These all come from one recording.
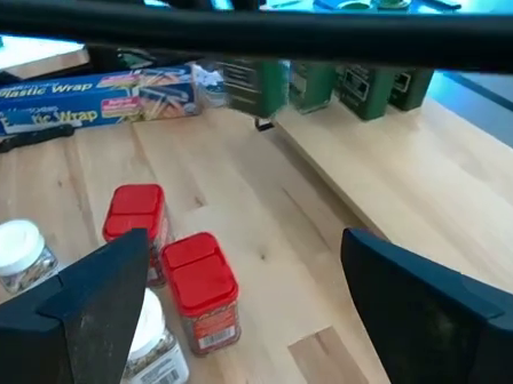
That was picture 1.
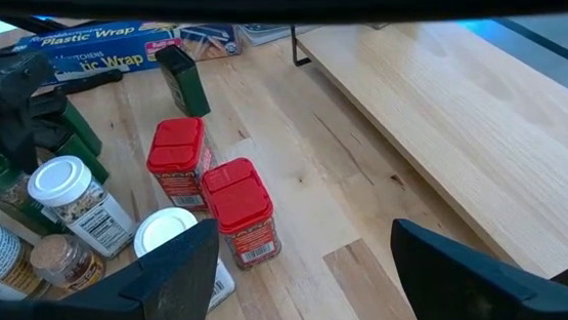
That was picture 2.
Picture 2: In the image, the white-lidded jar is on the left.
